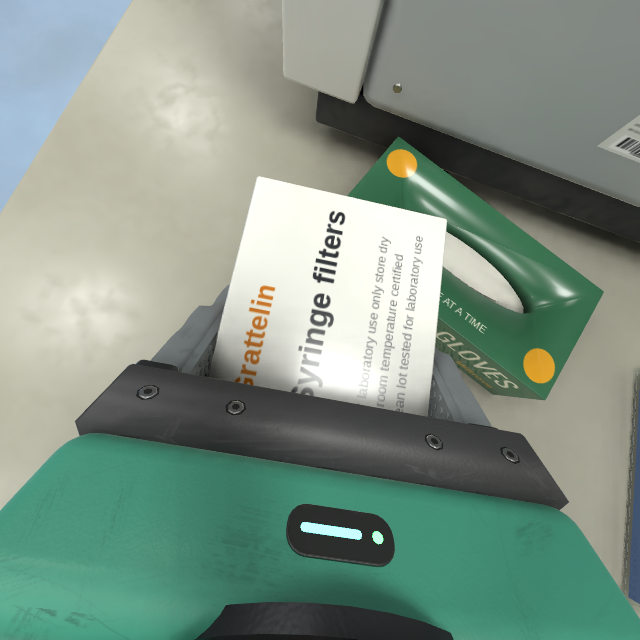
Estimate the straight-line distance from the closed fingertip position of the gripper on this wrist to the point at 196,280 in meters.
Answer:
0.178

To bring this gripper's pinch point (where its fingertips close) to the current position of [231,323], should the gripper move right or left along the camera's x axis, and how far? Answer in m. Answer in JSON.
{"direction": "left", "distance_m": 0.038}

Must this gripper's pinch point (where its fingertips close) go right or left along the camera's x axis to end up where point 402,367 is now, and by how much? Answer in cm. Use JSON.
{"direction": "right", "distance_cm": 3.1}

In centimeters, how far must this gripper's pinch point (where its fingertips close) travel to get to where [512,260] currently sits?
19.8

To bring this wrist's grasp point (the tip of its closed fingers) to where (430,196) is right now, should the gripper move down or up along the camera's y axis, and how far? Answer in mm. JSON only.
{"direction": "up", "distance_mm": 110}

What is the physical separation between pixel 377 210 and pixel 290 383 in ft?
0.282

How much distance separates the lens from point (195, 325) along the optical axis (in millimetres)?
116

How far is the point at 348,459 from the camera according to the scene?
0.064 m

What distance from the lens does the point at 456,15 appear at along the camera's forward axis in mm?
183

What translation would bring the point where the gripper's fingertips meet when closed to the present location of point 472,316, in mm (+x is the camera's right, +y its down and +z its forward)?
(125, -2, 78)

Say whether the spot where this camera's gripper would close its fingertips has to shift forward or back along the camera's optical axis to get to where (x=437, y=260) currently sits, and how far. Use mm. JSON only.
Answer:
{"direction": "back", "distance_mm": 35}

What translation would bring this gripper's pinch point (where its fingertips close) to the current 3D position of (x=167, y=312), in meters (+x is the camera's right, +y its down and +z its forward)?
(-0.150, -0.006, 0.113)

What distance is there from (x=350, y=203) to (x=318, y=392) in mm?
84

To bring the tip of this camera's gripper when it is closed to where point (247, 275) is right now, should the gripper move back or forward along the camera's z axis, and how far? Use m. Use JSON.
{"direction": "back", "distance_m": 0.045}

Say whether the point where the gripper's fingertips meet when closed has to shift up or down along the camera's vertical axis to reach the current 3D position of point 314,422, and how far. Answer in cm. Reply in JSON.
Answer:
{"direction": "down", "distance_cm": 2.6}

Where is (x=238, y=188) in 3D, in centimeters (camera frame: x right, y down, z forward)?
(-8.7, -14.0, 30.8)

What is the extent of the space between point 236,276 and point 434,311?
86 mm

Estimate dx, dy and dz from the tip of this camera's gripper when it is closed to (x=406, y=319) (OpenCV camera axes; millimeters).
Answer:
(34, 1, -41)

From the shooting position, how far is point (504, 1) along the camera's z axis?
0.560 ft

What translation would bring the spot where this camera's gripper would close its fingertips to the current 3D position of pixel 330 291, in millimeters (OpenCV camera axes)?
(2, -11, -43)
